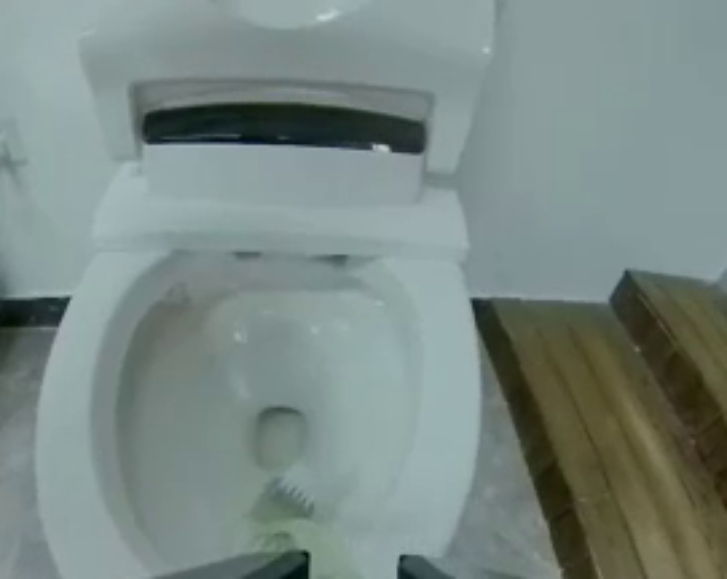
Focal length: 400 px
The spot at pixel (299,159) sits 40 cm from the camera.
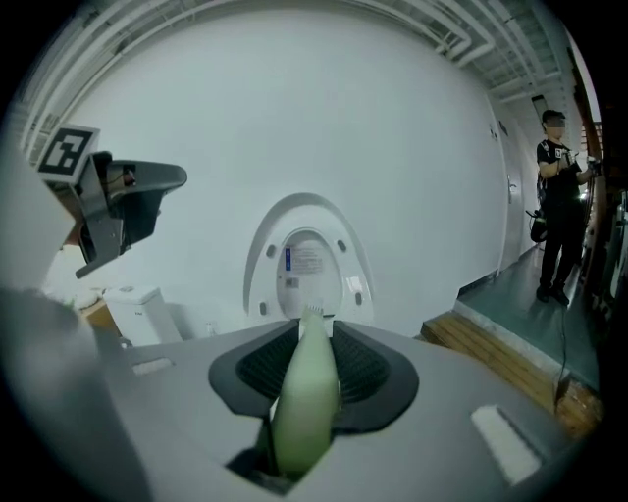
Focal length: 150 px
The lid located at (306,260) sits 51 cm from the camera.
